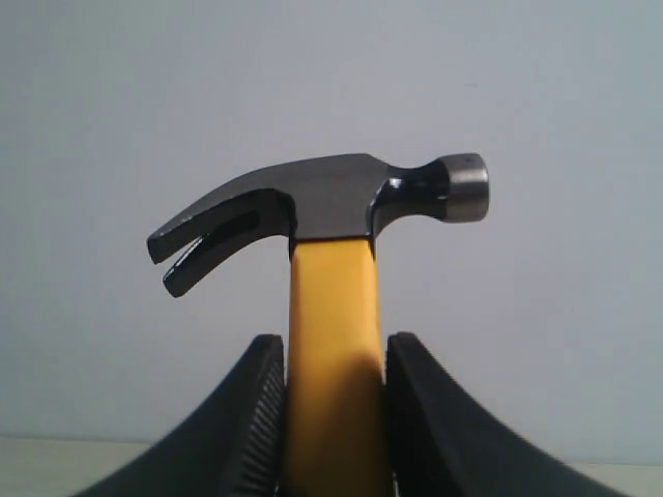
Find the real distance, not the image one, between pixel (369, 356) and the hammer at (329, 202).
roughly 4.1 centimeters
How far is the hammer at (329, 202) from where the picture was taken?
roughly 12.8 centimeters
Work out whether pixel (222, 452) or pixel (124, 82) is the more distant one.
pixel (124, 82)
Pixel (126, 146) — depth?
roughly 61.9 centimeters
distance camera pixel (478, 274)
roughly 54.6 centimeters
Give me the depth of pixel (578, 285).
roughly 51.9 centimeters
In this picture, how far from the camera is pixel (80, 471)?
roughly 71.4 centimeters
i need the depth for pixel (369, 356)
roughly 10.6 centimeters
